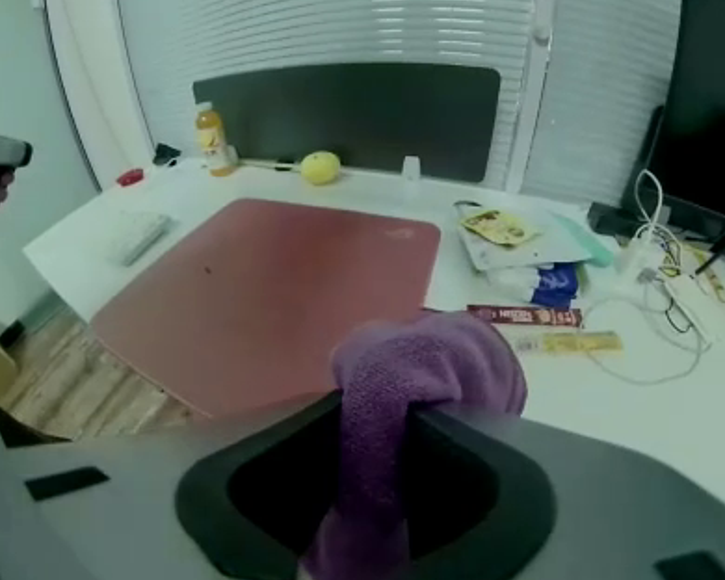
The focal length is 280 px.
In this image, is the surface at <398, 370> over 200 mm away from the camera? No.
Which is closer to where the photo was taken from, the surface at <372, 296> or the surface at <566, 140>? surface at <372, 296>
Give a pixel on a purple cloth, and its distance along the optical axis in mm. <402, 402>, 95 mm
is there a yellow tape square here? No.
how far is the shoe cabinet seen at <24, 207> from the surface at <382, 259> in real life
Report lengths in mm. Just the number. Not found.
